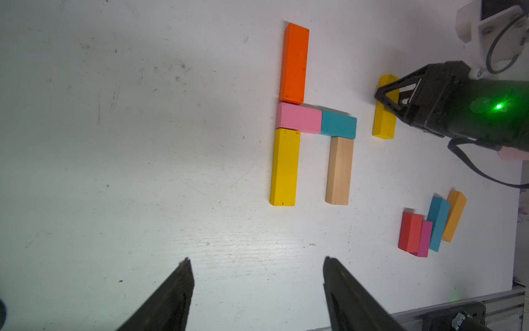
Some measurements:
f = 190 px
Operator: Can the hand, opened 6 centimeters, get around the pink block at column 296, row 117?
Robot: Yes
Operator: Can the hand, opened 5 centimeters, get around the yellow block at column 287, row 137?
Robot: Yes
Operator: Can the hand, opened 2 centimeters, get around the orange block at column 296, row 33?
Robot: No
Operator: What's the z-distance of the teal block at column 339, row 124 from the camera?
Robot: 25.2 centimeters
